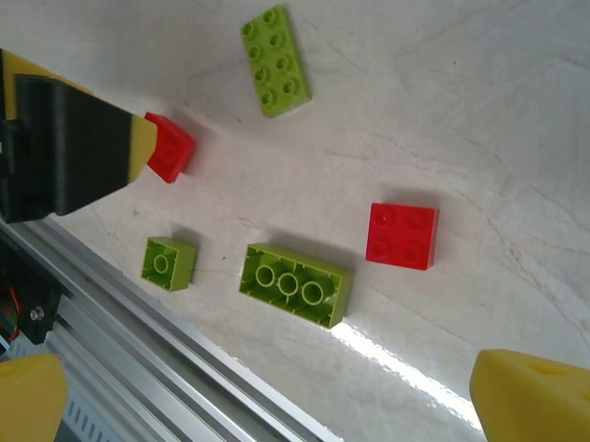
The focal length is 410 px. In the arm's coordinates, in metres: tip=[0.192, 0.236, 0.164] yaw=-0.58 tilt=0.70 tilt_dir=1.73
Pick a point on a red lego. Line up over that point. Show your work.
Red lego: pixel (402, 230)
Going straight down, the gripper lands at: (403, 288)
Error right in the picture: about 0.004 m
Error up in the picture: about 0.032 m
Picture right, in the arm's axes = (cos(yaw), sin(yaw)) = (cos(-0.58), sin(-0.58)) = (0.836, -0.548)
Picture up, in the arm's axes = (-sin(yaw), cos(yaw)) = (0.548, 0.836)
Move = error right * picture right + error up * picture up = 0.004 * (0.836, -0.548) + 0.032 * (0.548, 0.836) = (0.021, 0.025) m
Goal = tip + move = (0.192, 0.236) + (0.021, 0.025) = (0.213, 0.261) m
Distance to move = sqrt(0.021^2 + 0.025^2) = 0.033 m
Already lined up (within 0.02 m)? 0.033 >= 0.02, so no
